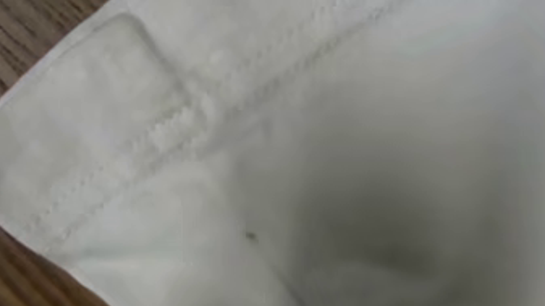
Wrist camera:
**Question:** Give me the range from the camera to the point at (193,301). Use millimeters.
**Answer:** about 118 millimeters

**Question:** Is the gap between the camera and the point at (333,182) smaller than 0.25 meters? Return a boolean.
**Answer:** true

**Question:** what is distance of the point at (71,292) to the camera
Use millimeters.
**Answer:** about 117 millimeters

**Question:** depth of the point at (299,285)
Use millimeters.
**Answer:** about 116 millimeters

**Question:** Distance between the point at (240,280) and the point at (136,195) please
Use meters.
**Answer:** about 0.029 meters

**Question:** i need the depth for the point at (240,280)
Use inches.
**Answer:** about 4.6 inches

